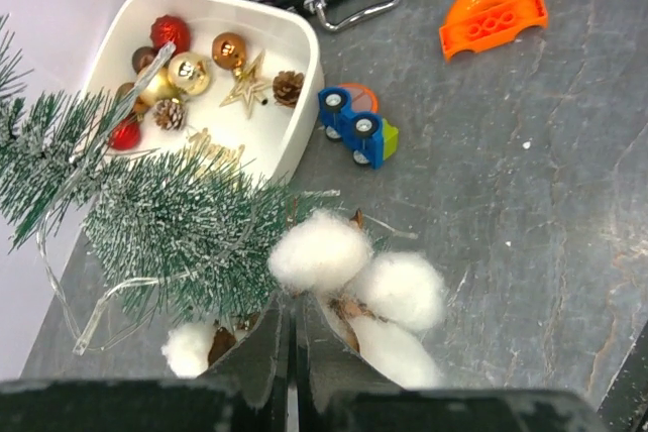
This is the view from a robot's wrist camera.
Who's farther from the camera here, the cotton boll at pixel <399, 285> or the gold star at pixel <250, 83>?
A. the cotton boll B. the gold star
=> B.
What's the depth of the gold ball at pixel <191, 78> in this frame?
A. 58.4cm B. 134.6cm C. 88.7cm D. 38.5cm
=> A.
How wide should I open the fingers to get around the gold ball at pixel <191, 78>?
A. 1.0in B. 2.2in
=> B.
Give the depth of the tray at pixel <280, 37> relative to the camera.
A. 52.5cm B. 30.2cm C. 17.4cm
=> A.
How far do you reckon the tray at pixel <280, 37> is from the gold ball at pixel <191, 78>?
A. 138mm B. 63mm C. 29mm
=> A.
